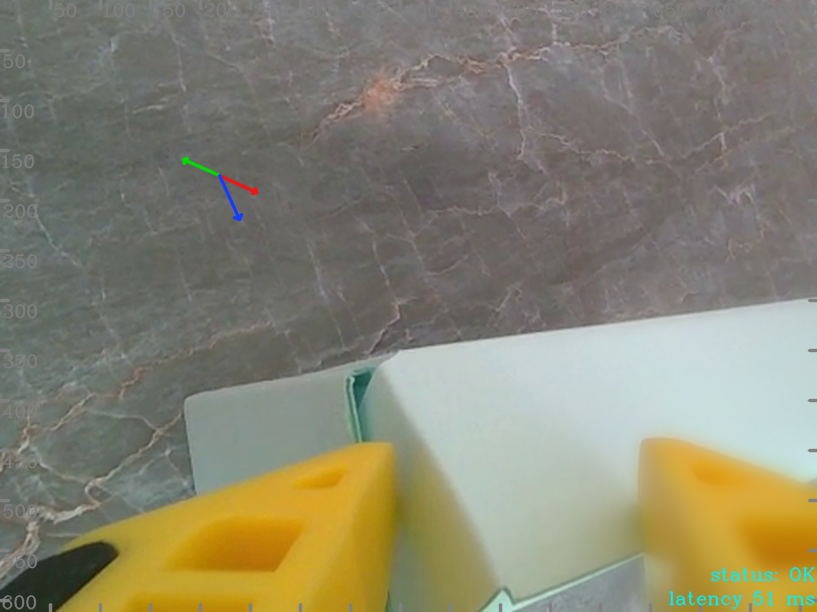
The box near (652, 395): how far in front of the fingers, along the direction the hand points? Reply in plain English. 25 mm in the pointing direction.
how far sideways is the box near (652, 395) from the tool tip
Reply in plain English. 24 mm to the right or so.
